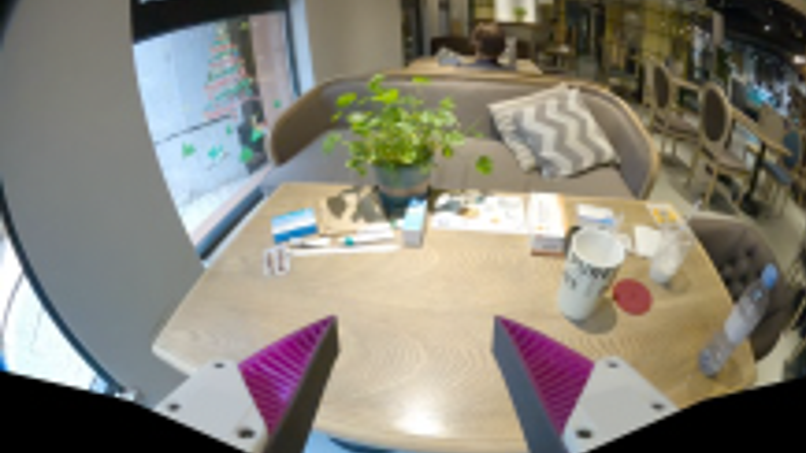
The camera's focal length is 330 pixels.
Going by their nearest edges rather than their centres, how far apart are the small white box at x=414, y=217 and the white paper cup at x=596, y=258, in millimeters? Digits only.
280
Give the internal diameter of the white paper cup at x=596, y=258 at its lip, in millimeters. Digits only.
82
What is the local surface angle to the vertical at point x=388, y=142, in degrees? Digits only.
27
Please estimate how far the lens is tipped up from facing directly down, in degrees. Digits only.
53
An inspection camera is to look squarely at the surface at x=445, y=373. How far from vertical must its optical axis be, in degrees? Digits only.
0
